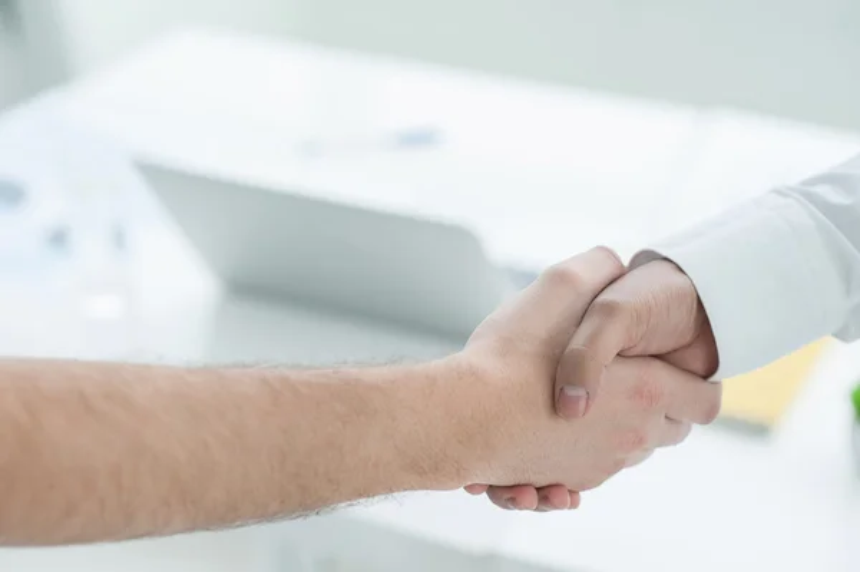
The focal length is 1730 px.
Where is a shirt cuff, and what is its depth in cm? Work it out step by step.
Location: (757, 280)
Endpoints: (708, 221), (807, 343)
Size in pixels = sqrt((807 - 708)**2 + (343 - 221)**2) = 157 px
Real size ~ 10.5 cm
Distance = focal length * real size / size in pixels = 1730 * 10.5 / 157 = 115.7 cm
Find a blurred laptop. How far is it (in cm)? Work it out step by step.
Location: (336, 254)
Endpoints: (146, 182), (508, 294)
Size in pixels = sqrt((508 - 146)**2 + (294 - 182)**2) = 379 px
Real size ~ 28.2 cm
Distance = focal length * real size / size in pixels = 1730 * 28.2 / 379 = 128.7 cm
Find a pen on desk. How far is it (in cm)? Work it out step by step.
Location: (373, 142)
Endpoints: (297, 149), (440, 136)
Size in pixels = sqrt((440 - 297)**2 + (149 - 136)**2) = 144 px
Real size ~ 12.8 cm
Distance = focal length * real size / size in pixels = 1730 * 12.8 / 144 = 153.8 cm
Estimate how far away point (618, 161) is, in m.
1.51
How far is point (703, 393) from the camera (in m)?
1.18
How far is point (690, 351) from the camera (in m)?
1.18
